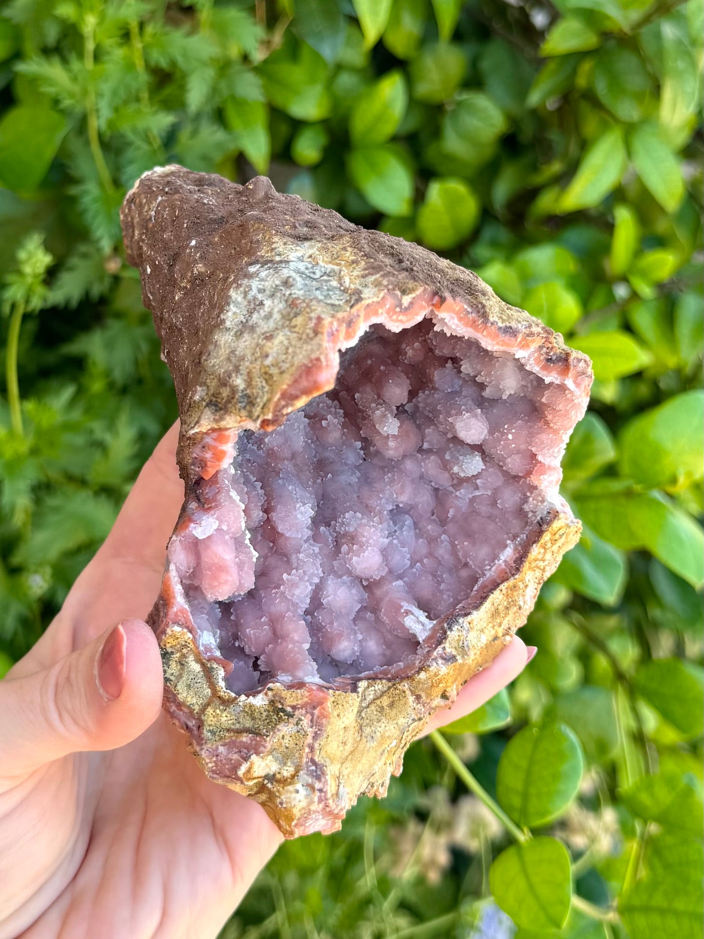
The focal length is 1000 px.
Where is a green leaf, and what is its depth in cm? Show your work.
Location: (539, 774)
Edge pixels: (518, 823), (560, 724)
Span in pixels = sqrt((560 - 518)**2 + (823 - 724)**2) = 108 px
True span ~ 3.0 cm
Depth = focal length * true span / span in pixels = 1000 * 3.0 / 108 = 27.8 cm
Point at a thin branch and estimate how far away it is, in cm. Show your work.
Location: (477, 787)
Edge pixels: (430, 733), (524, 842)
Span in pixels = sqrt((524 - 430)**2 + (842 - 733)**2) = 144 px
True span ~ 4.2 cm
Depth = focal length * true span / span in pixels = 1000 * 4.2 / 144 = 29.2 cm
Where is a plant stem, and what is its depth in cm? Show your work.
Location: (92, 105)
Edge pixels: (86, 17), (107, 192)
Span in pixels = sqrt((107 - 86)**2 + (192 - 17)**2) = 176 px
True span ~ 5.1 cm
Depth = focal length * true span / span in pixels = 1000 * 5.1 / 176 = 29.0 cm
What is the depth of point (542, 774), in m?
0.276
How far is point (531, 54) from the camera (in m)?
0.348
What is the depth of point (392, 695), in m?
0.214
